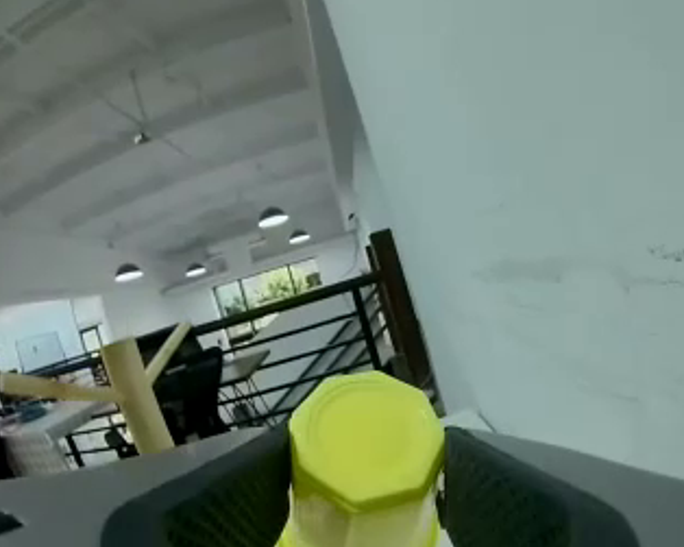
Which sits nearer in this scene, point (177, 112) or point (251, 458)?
point (251, 458)

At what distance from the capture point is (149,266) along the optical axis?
4.904 metres

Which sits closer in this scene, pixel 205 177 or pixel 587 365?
pixel 587 365

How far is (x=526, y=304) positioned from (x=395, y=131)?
480mm

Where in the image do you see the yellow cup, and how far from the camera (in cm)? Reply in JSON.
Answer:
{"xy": [367, 482], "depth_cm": 8.6}

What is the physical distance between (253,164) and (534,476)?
16.815ft

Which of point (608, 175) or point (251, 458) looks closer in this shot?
point (251, 458)

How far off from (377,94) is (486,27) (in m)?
0.522

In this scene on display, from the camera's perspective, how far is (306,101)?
4.043 metres

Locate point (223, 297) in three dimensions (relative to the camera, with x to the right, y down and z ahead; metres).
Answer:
(-1.816, 0.365, 4.892)

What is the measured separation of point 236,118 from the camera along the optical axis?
401.0 cm

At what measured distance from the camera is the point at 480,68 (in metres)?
0.257

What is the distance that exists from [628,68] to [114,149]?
510.3 centimetres

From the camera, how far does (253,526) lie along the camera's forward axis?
76 mm

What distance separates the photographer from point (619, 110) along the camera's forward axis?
131mm

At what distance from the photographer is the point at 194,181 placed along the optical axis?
473.3 centimetres

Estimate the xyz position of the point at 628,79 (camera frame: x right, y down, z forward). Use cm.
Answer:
(14.5, -10.1, 11.7)

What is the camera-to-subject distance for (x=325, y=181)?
479.3 centimetres
